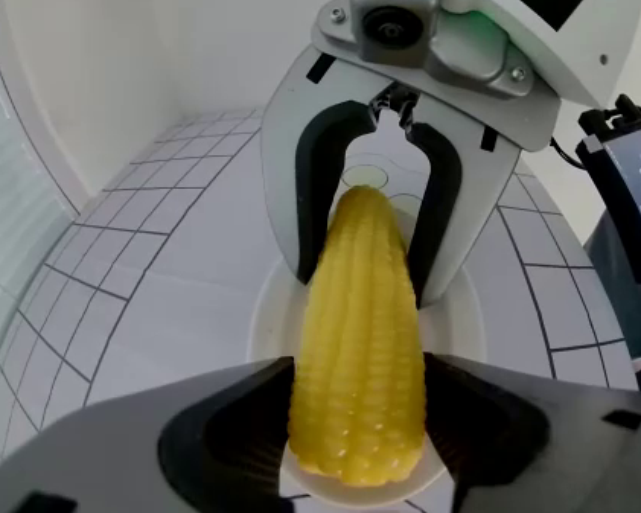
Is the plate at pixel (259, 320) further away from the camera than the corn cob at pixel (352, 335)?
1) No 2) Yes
2)
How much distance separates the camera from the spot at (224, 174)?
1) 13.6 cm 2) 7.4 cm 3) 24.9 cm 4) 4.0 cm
3)
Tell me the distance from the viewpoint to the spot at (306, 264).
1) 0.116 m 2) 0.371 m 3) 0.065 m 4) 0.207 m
1)
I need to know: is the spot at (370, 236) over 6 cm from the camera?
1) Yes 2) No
1)
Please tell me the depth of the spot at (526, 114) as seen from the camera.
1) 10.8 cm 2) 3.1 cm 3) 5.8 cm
3)
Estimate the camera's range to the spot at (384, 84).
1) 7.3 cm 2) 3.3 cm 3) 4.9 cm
1)
